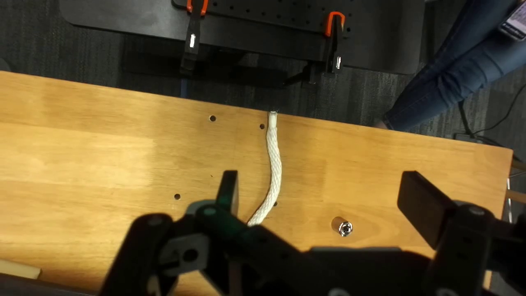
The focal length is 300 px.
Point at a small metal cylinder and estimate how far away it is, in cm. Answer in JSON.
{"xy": [342, 226], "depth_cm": 50.5}
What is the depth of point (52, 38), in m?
1.071
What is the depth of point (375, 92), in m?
1.359
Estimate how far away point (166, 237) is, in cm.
9.9
